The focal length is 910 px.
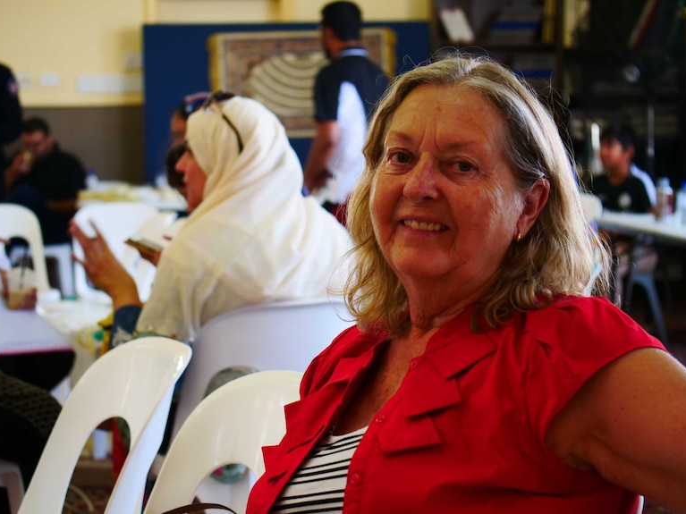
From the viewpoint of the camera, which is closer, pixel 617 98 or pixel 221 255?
pixel 221 255

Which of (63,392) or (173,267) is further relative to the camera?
(63,392)

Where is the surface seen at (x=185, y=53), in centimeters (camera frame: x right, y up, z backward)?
(-126, 164, -735)

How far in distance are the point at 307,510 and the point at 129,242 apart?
1.49 meters

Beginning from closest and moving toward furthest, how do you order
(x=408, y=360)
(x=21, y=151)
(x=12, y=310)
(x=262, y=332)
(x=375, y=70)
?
(x=408, y=360) < (x=262, y=332) < (x=12, y=310) < (x=375, y=70) < (x=21, y=151)

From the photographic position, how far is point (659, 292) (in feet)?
23.7

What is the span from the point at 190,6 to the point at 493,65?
6759 millimetres

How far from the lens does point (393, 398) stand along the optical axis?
1.26 m

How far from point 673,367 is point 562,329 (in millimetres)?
152

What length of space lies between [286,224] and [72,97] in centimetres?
552

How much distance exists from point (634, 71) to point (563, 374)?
654 centimetres

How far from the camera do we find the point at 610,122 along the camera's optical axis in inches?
284

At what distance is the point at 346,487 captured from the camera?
1.23 metres

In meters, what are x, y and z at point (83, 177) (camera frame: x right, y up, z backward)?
(-1.96, 0.60, -6.91)

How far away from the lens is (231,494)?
2272mm

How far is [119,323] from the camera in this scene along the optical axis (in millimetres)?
2496

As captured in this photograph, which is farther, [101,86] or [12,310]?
[101,86]

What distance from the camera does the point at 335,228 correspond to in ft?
8.75

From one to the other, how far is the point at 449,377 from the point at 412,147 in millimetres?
355

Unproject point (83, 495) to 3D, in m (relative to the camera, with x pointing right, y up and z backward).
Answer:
(-0.86, -0.79, -3.02)

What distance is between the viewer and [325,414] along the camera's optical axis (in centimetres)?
141

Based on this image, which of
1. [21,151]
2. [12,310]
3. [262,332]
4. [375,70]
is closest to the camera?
[262,332]

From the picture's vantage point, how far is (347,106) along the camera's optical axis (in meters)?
4.16
